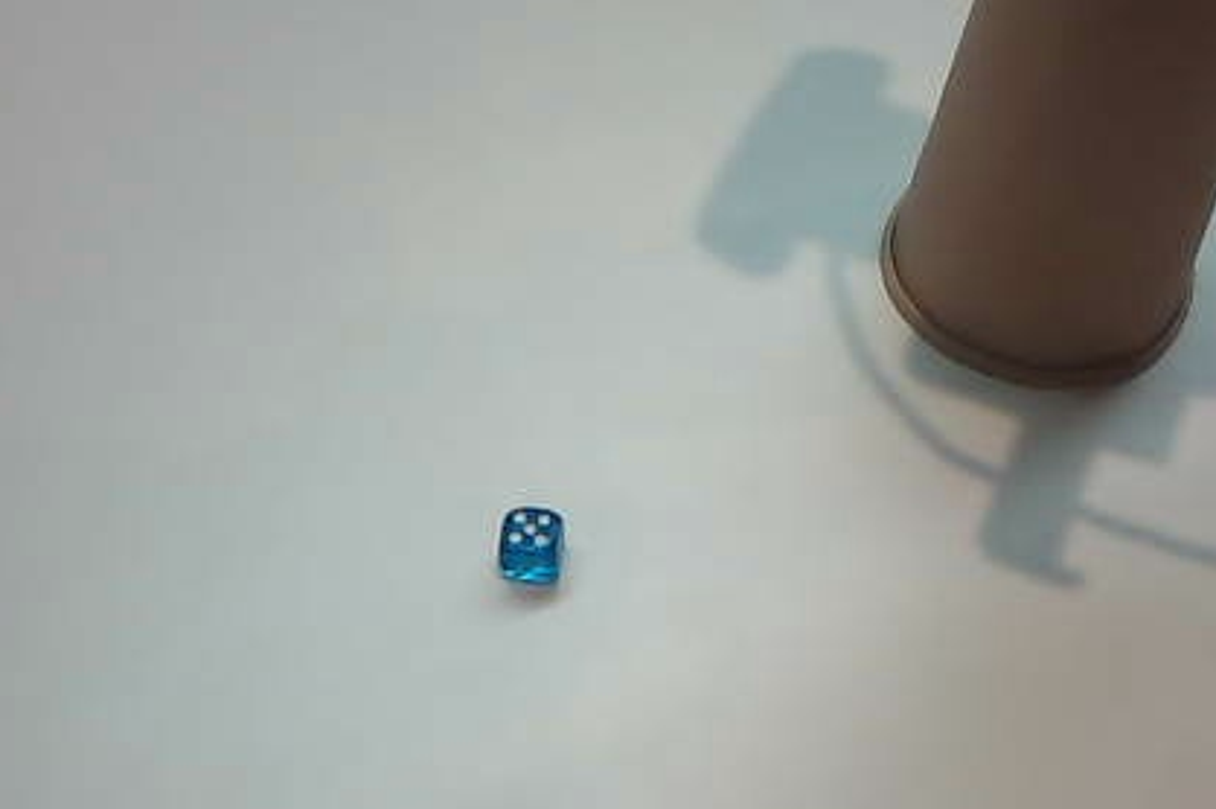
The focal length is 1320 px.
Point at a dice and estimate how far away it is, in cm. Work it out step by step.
Location: (533, 528)
Edge pixels: (530, 507), (530, 583)
Apparent size = 583 - 507 = 76 px
Real size ≈ 1.5 cm
Depth = focal length * real size / apparent size = 1320 * 1.5 / 76 = 26.1 cm
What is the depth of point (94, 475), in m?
0.276
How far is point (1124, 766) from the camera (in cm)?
24.8
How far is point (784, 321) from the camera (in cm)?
30.7
